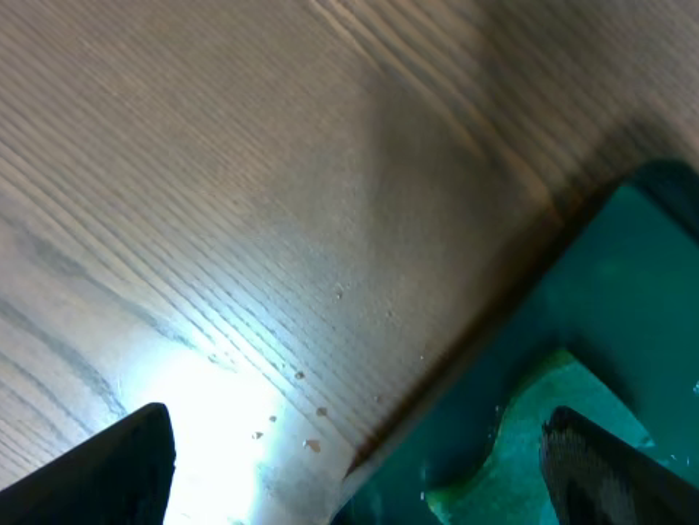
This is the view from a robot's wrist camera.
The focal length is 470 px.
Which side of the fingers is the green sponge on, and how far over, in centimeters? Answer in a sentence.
Lining my fingers up with the green sponge takes a sideways move of 8.3 centimeters to the right.
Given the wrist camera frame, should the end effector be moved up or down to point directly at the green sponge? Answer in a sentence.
For the jaws to point directly at the green sponge, the camera frame direction is down.
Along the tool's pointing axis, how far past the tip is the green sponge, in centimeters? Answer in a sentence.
Depth-wise, along the approach, the green sponge lies in front of the fingers by 11.8 centimeters.
